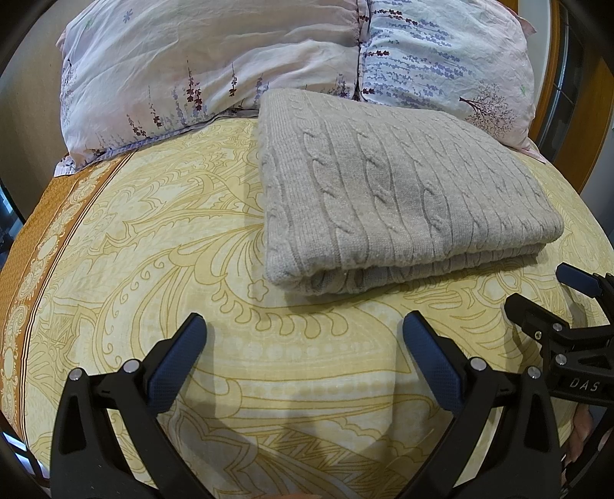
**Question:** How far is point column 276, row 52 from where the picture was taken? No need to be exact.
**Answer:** About 23 cm

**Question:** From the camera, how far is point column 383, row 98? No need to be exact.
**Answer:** About 27 cm

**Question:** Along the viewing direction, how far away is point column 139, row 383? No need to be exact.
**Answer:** About 5 cm

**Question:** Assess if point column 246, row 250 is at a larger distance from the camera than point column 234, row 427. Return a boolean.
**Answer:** True

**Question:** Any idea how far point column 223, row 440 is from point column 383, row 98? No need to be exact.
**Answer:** About 39 cm

